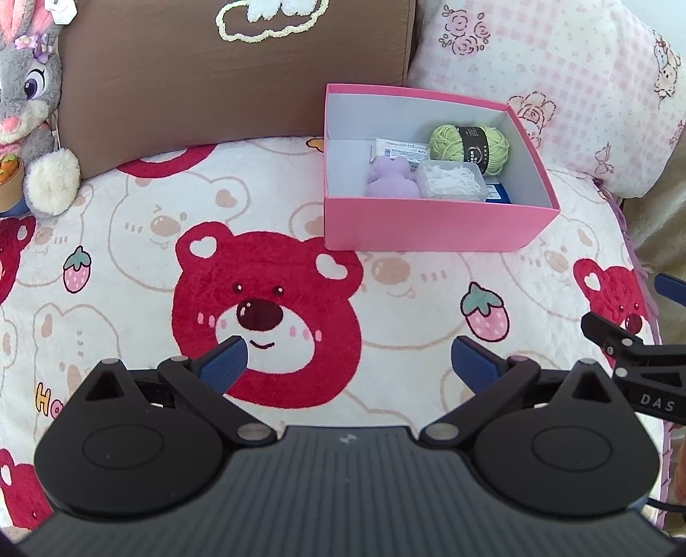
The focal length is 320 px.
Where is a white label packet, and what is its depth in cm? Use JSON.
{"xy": [399, 150], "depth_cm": 45.0}
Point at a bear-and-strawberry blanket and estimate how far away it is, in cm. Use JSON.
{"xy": [129, 240], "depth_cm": 38.5}
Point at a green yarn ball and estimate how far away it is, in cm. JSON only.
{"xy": [470, 144], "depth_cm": 40.9}
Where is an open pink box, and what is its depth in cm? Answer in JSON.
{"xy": [433, 227], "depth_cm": 35.3}
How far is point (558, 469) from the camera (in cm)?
4.2
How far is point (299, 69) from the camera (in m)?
0.370
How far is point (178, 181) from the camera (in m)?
0.427
